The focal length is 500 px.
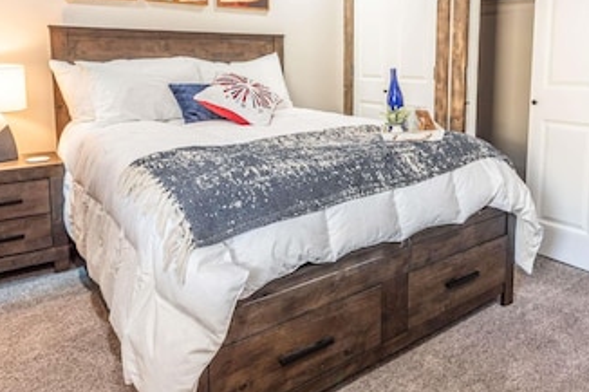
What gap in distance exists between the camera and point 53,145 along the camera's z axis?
131 inches

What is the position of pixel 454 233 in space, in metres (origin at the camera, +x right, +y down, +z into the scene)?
(0.68, 0.15, 2.11)

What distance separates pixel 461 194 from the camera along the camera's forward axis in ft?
6.90

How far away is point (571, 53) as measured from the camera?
2.67m

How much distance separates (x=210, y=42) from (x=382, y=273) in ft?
7.92

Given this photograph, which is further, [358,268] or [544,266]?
[544,266]

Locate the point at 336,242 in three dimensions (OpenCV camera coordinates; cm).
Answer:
(15, 15, 173)

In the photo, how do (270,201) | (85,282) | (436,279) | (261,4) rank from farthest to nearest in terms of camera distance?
(261,4)
(85,282)
(436,279)
(270,201)

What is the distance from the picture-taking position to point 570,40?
8.75ft

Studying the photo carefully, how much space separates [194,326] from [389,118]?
1347mm

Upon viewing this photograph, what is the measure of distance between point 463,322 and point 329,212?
1031 mm

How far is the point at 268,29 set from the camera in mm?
4007

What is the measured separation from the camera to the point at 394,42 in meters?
3.77

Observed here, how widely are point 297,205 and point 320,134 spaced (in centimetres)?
75

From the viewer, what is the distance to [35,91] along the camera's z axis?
3.21 metres

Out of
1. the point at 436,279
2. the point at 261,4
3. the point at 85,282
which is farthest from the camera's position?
the point at 261,4

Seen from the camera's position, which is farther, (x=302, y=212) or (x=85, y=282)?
(x=85, y=282)

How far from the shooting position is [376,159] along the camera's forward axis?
1.91 meters

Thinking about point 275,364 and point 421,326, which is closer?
point 275,364

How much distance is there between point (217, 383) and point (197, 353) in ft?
0.55

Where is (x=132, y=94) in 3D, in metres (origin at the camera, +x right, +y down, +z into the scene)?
(-0.91, -0.59, 2.90)

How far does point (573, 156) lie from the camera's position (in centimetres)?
278

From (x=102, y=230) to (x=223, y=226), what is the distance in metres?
0.85
